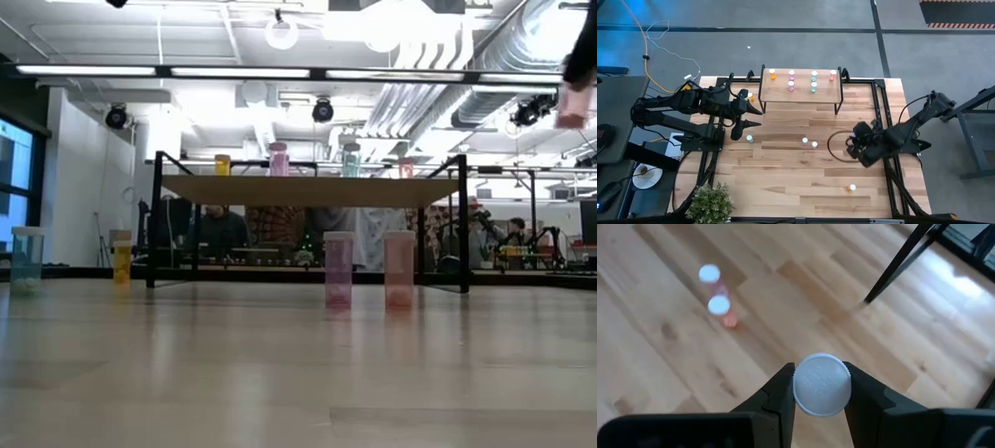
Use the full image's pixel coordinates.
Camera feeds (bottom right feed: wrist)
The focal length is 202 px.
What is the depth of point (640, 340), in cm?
30.4
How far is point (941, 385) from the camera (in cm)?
30.7
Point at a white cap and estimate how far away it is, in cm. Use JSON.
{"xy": [822, 384], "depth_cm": 8.5}
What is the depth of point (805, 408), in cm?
8.4
